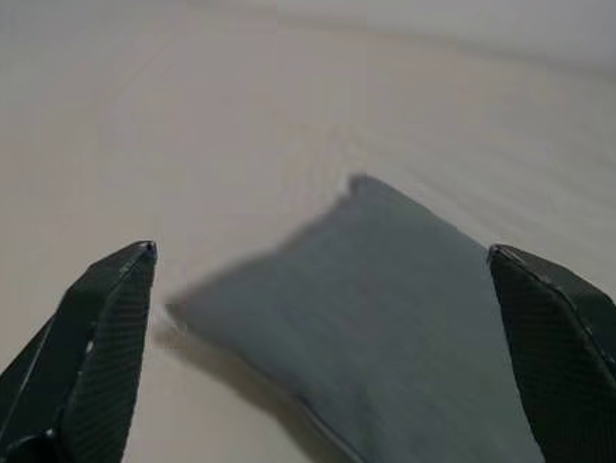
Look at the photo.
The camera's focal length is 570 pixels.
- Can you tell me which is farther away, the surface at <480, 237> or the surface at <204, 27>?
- the surface at <204, 27>
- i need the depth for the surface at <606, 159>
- 89.6 cm
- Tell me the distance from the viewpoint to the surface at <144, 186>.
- 59.9 cm
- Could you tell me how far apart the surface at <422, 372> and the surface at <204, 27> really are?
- 67.0 cm
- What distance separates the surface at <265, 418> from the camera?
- 45.8 cm
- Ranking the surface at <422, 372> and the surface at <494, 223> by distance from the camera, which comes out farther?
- the surface at <494, 223>
